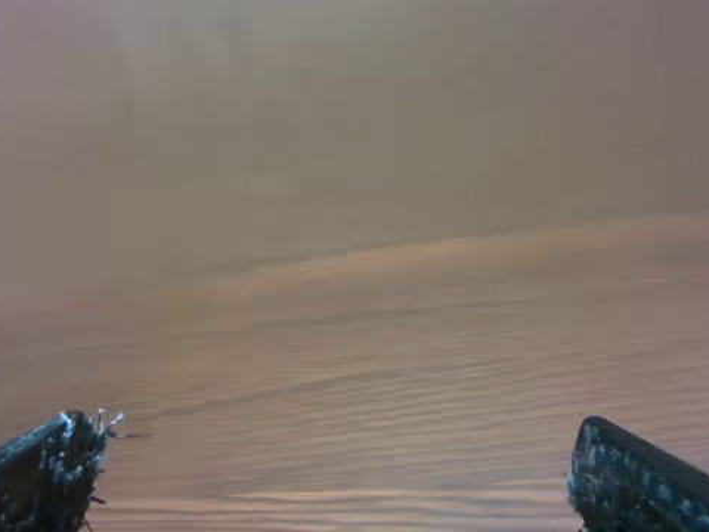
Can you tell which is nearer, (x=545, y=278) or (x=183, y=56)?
(x=545, y=278)

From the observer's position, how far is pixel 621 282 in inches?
18.14

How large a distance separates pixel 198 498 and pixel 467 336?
0.821 ft

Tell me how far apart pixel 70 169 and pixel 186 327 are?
0.294m

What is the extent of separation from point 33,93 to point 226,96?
0.254 meters

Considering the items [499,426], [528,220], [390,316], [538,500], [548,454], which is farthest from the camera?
[528,220]

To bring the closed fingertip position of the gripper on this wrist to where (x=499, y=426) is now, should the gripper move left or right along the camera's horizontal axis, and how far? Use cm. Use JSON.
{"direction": "right", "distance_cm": 10.2}

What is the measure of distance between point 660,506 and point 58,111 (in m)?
0.715

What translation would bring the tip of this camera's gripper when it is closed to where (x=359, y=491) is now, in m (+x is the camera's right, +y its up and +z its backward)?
(0.006, -0.108, -0.208)

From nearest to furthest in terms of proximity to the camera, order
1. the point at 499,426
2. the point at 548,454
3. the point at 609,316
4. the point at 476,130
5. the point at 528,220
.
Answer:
the point at 548,454 < the point at 499,426 < the point at 609,316 < the point at 476,130 < the point at 528,220

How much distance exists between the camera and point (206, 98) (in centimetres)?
57.6

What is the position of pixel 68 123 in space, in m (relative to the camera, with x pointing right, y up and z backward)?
(-0.368, 0.184, -0.603)

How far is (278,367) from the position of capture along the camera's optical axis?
0.435 m

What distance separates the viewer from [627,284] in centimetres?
45.6

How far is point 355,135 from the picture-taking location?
579mm

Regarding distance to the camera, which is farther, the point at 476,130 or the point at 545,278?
the point at 476,130

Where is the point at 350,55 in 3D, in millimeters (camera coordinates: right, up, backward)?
(-4, 239, -542)

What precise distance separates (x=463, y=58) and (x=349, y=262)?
27.1cm

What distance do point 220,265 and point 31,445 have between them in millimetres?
612

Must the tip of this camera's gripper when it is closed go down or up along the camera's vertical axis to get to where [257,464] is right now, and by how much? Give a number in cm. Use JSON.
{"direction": "down", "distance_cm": 10.6}

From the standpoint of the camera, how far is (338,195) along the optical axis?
0.613 metres

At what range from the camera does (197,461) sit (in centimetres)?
34.8

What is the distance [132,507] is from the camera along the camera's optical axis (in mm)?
320

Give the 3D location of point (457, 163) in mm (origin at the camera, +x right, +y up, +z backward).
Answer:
(124, 124, -581)

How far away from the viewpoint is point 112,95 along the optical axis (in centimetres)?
58.4

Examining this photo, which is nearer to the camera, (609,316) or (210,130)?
(609,316)

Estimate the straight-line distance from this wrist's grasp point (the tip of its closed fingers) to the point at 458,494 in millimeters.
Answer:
229
